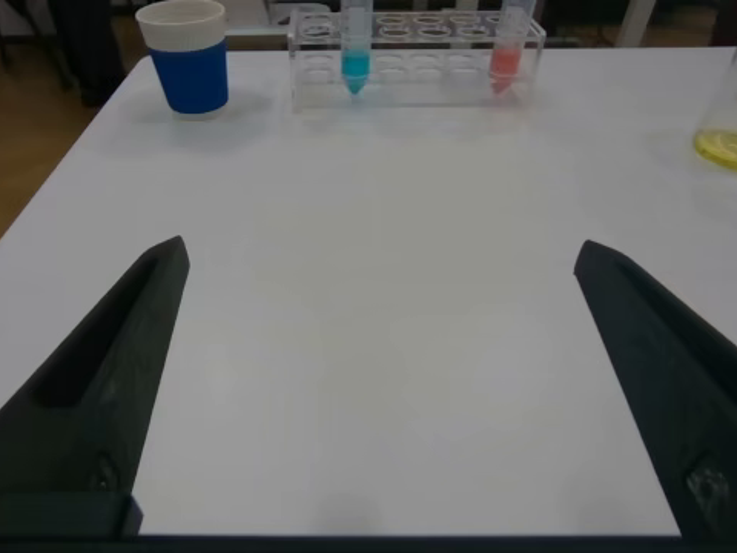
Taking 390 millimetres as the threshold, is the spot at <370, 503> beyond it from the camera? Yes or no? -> No.
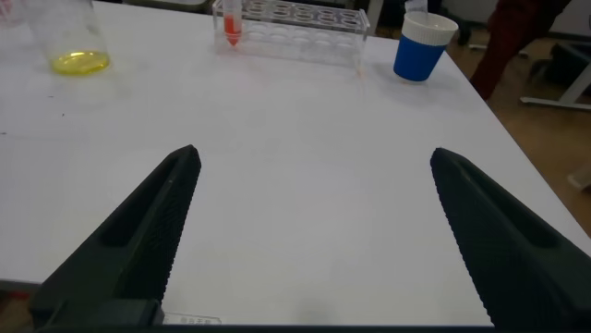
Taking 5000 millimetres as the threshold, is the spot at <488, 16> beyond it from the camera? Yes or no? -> No.
